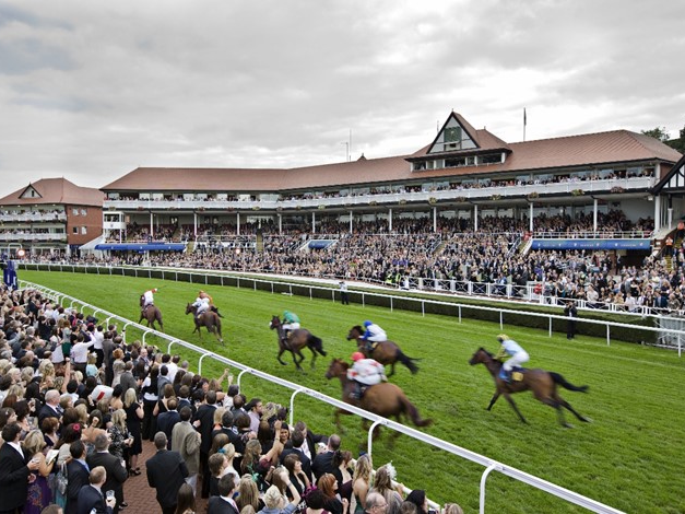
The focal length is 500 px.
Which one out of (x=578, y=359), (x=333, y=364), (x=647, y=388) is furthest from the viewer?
(x=578, y=359)

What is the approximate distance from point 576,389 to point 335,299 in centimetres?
1509

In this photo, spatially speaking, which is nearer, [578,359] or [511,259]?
[578,359]

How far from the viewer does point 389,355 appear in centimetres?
907

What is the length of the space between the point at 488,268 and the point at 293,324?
15.0 meters

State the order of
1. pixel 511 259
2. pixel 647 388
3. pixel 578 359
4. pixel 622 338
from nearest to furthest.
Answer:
pixel 647 388
pixel 578 359
pixel 622 338
pixel 511 259

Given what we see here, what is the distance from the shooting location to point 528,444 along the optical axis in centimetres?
718

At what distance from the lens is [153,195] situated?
47847 millimetres

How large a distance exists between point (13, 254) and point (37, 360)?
176 ft

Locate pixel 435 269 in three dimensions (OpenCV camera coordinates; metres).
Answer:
(4.45, 0.60, 24.32)

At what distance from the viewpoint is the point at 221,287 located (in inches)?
1044

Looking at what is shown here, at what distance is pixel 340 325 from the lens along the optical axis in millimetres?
15911

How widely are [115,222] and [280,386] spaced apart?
43882 millimetres

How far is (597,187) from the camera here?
96.1 feet

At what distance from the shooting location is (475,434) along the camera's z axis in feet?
24.4

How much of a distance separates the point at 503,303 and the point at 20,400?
52.9ft

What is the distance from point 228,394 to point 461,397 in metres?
4.82

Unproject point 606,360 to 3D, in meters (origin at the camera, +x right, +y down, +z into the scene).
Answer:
(6.26, 2.45, 12.13)

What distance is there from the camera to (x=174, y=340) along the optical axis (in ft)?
28.6

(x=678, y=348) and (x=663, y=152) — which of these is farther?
(x=663, y=152)

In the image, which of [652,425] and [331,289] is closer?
[652,425]

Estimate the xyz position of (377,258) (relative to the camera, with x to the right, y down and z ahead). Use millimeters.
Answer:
(2052, 98, 29789)

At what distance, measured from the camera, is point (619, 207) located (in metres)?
30.3
